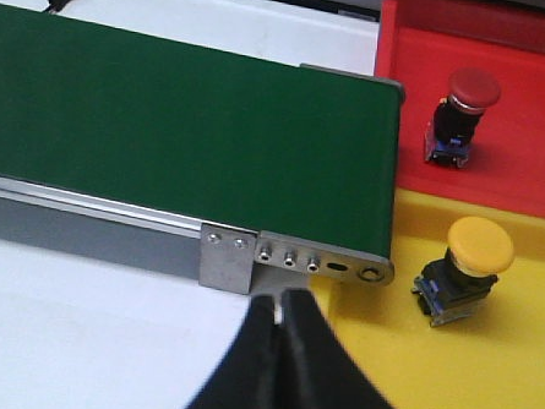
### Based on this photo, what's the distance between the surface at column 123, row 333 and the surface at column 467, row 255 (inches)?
About 8.3in.

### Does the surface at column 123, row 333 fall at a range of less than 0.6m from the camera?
Yes.

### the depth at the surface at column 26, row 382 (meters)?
About 0.351m.

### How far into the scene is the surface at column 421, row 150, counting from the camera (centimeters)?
About 49.1cm.

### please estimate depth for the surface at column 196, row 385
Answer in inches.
About 14.2in.

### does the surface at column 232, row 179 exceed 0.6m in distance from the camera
No.

